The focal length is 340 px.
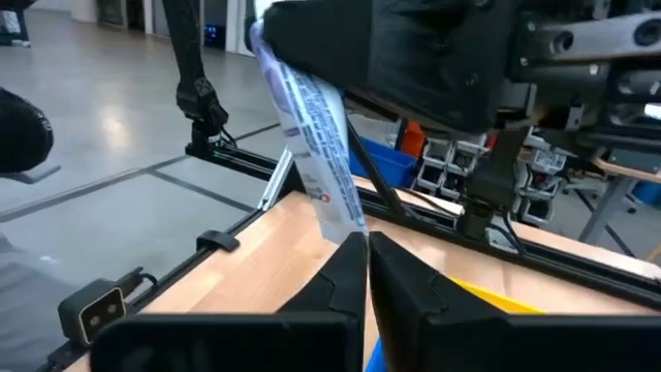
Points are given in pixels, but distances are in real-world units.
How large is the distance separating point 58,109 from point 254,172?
3.408 m

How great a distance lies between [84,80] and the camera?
3.900 m

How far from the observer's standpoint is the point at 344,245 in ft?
0.301

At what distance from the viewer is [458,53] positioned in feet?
0.370

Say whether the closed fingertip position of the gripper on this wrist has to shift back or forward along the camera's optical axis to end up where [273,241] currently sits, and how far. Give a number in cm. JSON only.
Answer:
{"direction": "forward", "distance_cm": 41.8}

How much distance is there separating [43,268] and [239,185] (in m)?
1.804

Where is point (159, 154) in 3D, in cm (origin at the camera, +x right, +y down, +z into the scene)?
(-136.1, -26.1, 262.5)

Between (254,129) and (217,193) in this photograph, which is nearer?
(217,193)

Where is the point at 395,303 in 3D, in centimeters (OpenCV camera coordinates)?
(1.4, 2.5, 7.3)

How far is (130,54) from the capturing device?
530.4 centimetres

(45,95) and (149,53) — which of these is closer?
(45,95)

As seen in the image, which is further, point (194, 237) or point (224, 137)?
point (194, 237)

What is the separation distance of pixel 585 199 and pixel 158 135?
398.5 centimetres

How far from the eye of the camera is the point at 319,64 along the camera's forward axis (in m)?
0.103

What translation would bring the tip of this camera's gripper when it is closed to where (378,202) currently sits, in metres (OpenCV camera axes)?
(0.083, 0.010, 0.565)

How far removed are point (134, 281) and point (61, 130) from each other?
310.0cm

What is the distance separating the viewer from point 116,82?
13.280ft

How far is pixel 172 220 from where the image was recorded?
6.329ft

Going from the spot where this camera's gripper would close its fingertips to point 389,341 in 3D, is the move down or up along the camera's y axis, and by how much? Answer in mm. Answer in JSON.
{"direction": "down", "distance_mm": 18}

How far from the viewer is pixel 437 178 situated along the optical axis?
2.208m

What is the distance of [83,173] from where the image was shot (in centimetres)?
218.8

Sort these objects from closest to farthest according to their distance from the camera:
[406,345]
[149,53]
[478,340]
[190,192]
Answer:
[478,340] → [406,345] → [190,192] → [149,53]

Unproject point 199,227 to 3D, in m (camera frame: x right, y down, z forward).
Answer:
(-0.762, 0.232, 1.922)

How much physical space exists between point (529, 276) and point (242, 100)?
431.9cm

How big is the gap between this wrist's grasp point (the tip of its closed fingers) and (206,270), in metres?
0.390

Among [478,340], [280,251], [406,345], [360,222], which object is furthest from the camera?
[280,251]
